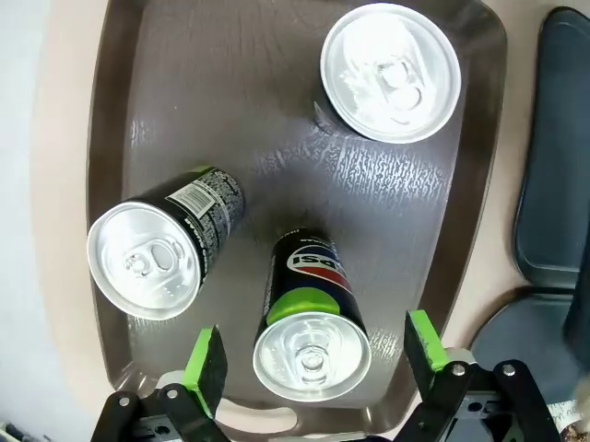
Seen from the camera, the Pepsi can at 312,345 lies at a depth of 0.128 meters.
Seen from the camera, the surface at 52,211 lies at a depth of 0.242 meters.
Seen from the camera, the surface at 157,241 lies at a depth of 0.122 meters.
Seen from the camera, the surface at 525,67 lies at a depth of 0.207 meters.
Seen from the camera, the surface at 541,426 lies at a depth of 0.058 meters.
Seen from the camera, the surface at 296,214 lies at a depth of 0.242 meters.
